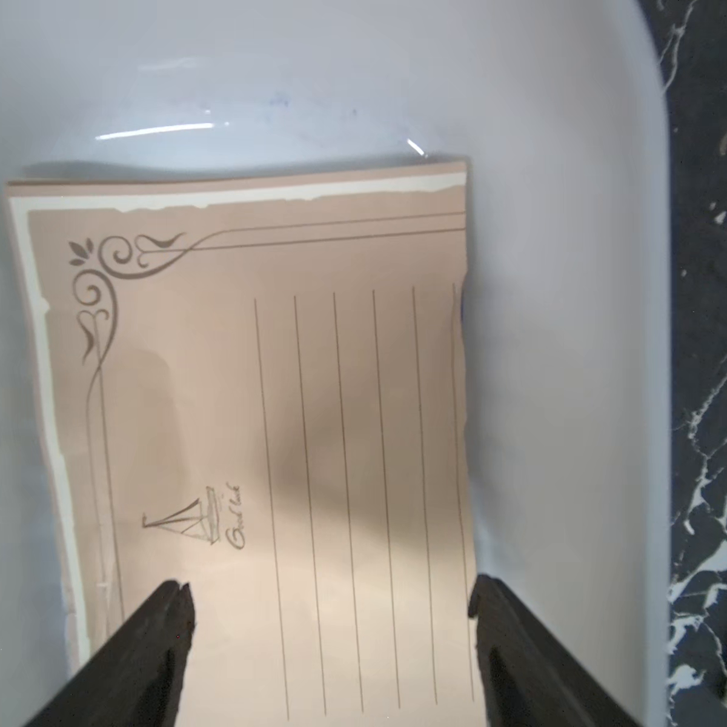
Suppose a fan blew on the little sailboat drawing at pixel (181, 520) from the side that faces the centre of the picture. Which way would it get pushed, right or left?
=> left
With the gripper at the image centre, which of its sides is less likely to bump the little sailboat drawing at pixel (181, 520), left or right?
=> right
